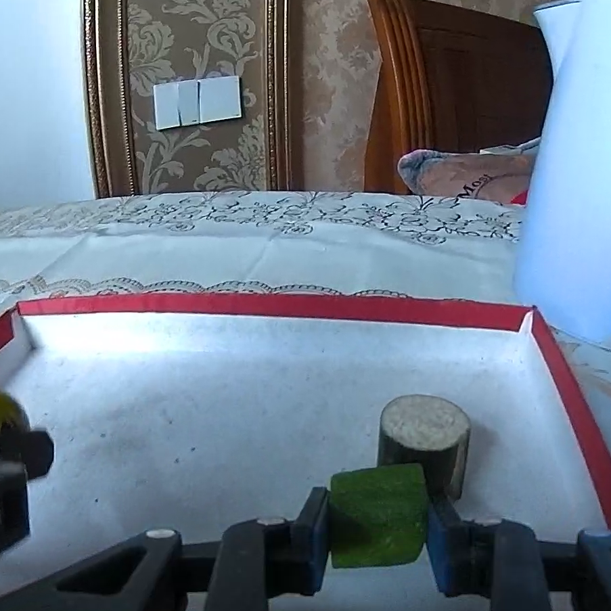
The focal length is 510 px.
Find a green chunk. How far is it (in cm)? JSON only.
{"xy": [379, 515], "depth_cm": 12.9}
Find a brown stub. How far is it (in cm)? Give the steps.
Position in the image: (425, 441)
Edge pixels: (378, 438), (468, 451)
Apparent size = sqrt((468 - 378)^2 + (451 - 438)^2) = 91 px
True size ≈ 3.0 cm
Depth = focal length * true size / apparent size = 510 * 3.0 / 91 = 16.8 cm
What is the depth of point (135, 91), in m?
0.748
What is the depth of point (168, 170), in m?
0.873
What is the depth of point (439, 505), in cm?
12.5
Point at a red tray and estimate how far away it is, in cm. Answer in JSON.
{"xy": [271, 306], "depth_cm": 26.9}
